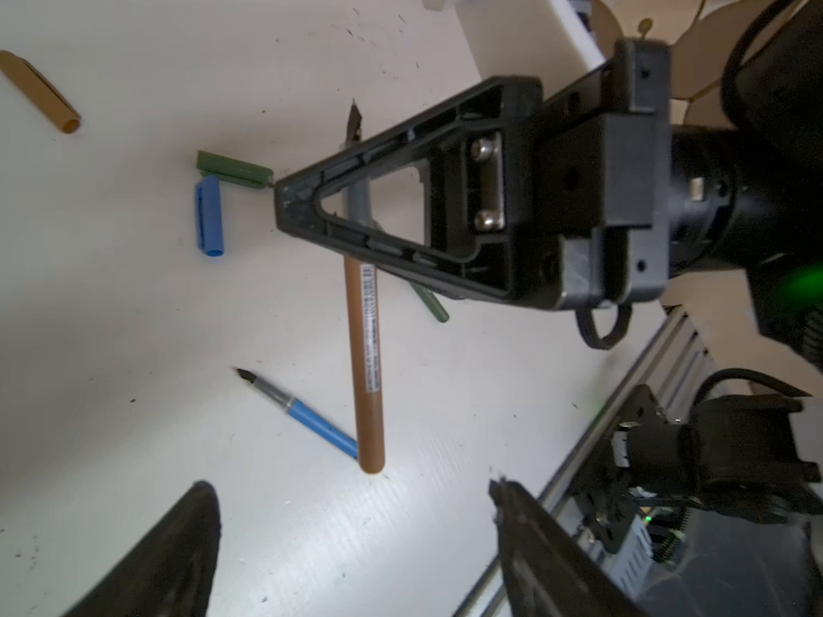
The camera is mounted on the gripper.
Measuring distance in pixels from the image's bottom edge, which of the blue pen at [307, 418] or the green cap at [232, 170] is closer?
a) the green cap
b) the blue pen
b
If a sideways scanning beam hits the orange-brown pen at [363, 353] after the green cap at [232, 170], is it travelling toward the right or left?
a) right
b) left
a
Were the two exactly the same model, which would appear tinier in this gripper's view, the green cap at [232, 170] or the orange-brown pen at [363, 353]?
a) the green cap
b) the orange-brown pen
a
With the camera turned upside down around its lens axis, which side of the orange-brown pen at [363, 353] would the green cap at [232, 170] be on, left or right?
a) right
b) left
a
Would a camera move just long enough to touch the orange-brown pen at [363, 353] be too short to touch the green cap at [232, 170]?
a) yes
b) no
a
